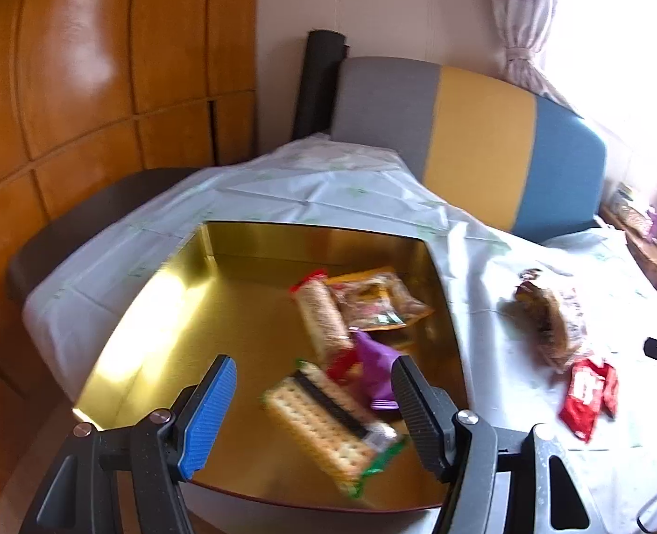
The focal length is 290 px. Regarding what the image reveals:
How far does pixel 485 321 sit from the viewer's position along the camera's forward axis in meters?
0.289

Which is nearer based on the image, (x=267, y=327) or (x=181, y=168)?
(x=267, y=327)

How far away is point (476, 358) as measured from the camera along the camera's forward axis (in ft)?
0.819

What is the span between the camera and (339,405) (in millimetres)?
184

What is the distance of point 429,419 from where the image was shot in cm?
7.3

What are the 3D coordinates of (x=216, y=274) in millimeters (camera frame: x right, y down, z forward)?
(-133, 8, 326)

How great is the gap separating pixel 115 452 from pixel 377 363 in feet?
0.565

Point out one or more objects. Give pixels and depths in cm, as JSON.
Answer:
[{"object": "cracker sleeve", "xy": [324, 428], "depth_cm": 17.1}, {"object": "gold box", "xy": [170, 311], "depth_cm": 27.1}]

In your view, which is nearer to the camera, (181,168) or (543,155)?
(181,168)

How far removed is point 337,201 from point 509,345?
1.170ft

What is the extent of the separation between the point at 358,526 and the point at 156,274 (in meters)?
0.276

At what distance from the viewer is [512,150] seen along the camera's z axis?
80.3 cm

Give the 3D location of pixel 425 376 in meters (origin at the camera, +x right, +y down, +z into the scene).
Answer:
(0.087, 0.095, 0.230)

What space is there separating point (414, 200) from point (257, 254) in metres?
0.332

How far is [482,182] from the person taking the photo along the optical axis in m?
0.889

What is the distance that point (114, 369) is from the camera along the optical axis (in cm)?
17.7

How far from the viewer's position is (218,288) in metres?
0.305

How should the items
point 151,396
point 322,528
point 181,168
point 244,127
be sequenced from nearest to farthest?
point 322,528 < point 151,396 < point 181,168 < point 244,127
